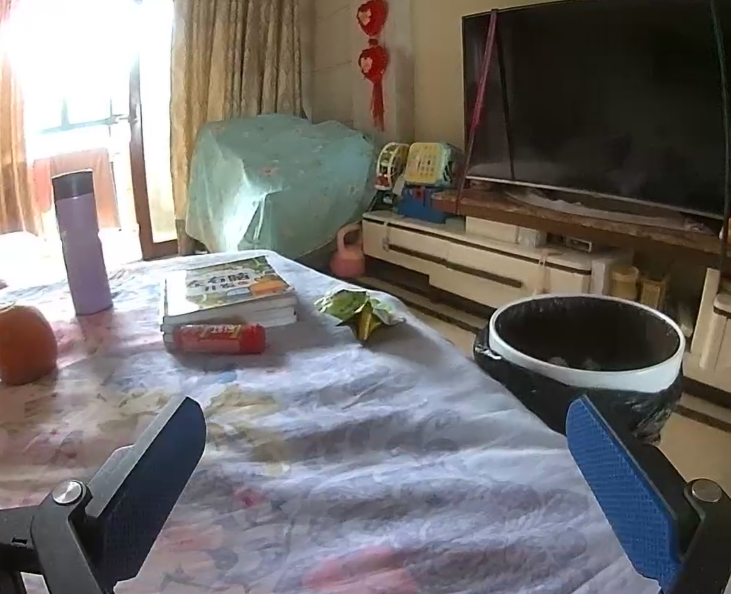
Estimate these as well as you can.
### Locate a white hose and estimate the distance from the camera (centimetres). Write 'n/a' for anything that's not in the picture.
n/a

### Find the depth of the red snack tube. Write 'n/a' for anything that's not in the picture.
About 39.7 cm.

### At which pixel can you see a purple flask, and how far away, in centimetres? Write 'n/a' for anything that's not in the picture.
[81, 244], 46.7 cm

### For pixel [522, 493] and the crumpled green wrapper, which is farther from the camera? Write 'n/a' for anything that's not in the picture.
The crumpled green wrapper.

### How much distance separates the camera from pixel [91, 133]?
About 279.4 cm.

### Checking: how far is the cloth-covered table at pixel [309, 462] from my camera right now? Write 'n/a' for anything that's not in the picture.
About 25.7 cm.

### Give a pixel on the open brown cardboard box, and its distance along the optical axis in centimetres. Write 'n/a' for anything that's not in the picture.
n/a

